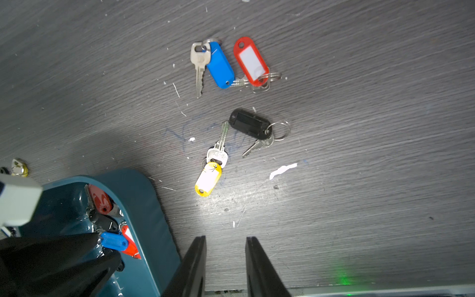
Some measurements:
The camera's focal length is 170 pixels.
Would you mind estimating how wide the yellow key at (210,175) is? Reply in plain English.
It measures about 2.3 cm.

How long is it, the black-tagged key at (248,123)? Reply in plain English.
I make the black-tagged key at (248,123) about 4.7 cm.

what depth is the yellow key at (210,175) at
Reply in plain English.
It's 20.7 cm away.

